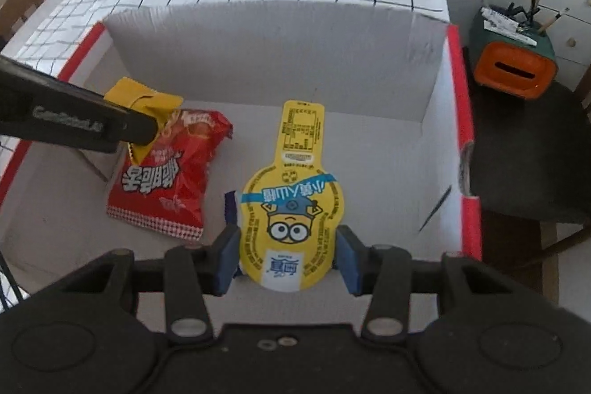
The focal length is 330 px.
(1) Relative to the red snack packet at column 160, row 193, does the yellow packet at column 292, row 201 belong to the foreground or the background of the shot?
Solution: the foreground
(2) Dragging both straight at the camera, does the yellow packet at column 292, row 201 reach it after the red snack packet at column 160, row 193?
Solution: no
